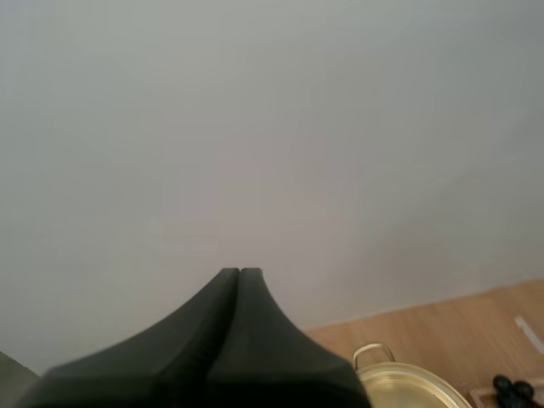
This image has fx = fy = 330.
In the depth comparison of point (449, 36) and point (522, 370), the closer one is point (449, 36).
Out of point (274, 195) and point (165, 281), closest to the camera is point (274, 195).
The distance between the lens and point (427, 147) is 37 cm.
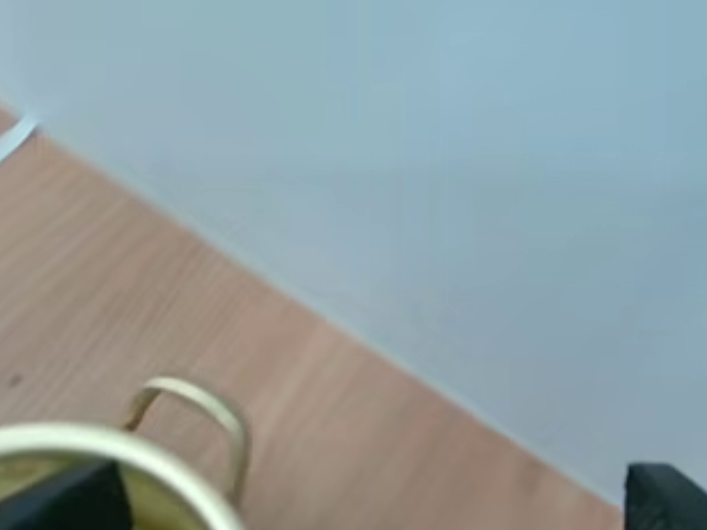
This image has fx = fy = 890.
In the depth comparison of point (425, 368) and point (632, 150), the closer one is point (632, 150).
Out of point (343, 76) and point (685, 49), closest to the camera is point (685, 49).
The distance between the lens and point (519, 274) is 35 cm.
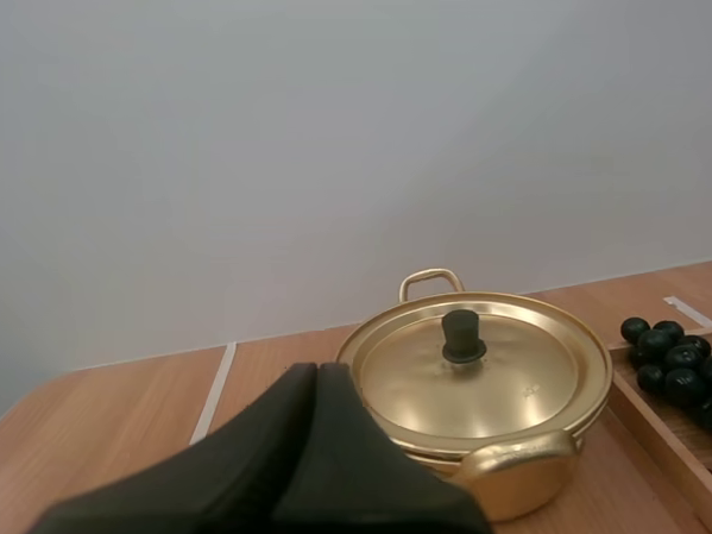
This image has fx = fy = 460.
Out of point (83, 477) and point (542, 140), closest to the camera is point (83, 477).
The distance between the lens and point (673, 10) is 40 cm.
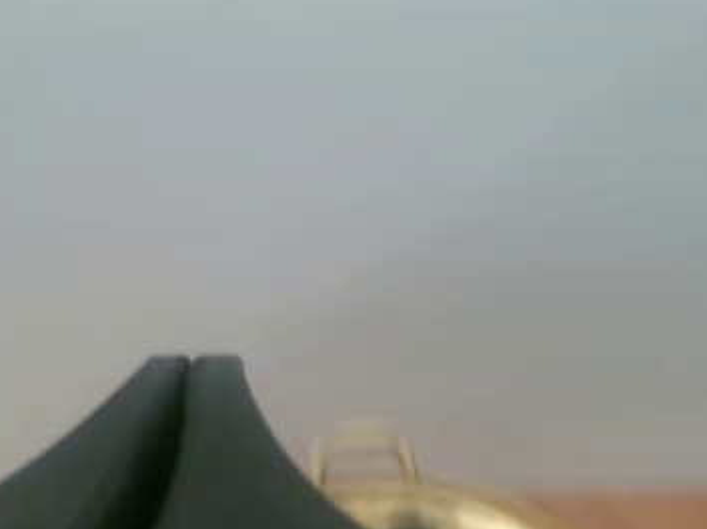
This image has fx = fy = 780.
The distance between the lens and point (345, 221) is 48 cm.
